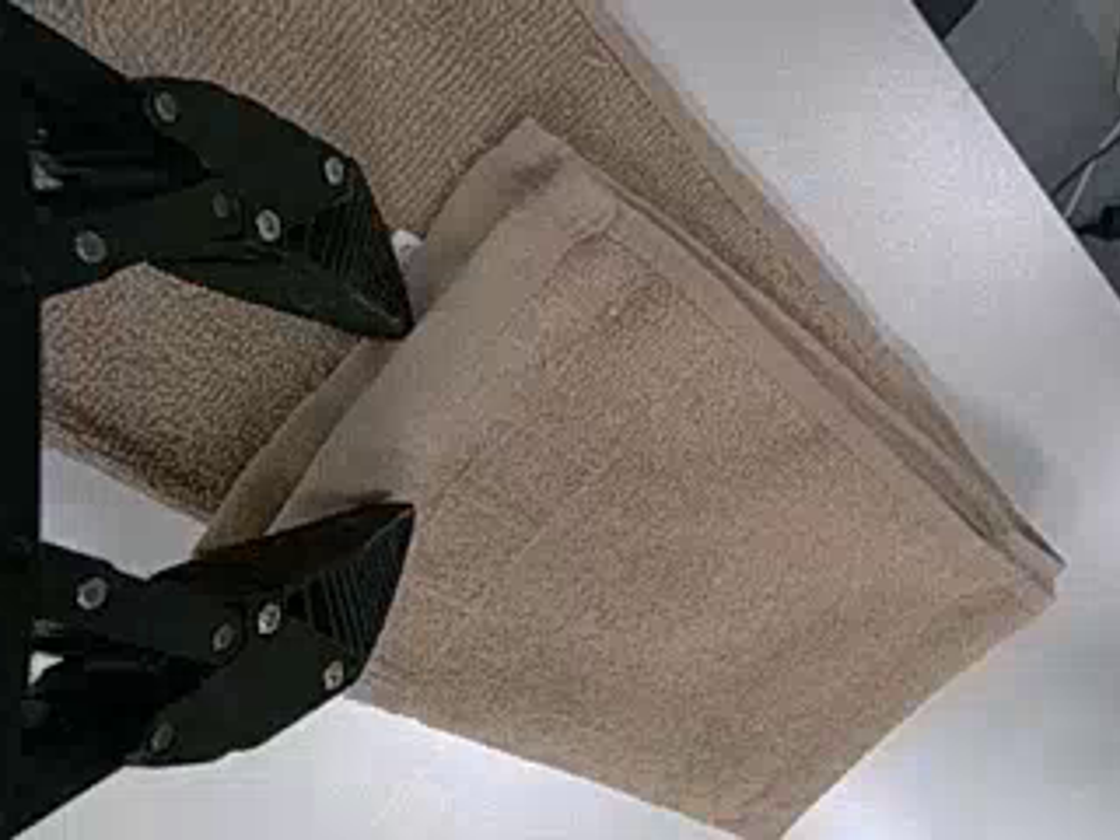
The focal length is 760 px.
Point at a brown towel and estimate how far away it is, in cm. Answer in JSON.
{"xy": [719, 568], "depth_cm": 27.3}
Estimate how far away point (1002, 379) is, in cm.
27.6
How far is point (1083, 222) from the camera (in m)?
1.24
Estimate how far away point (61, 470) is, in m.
0.20
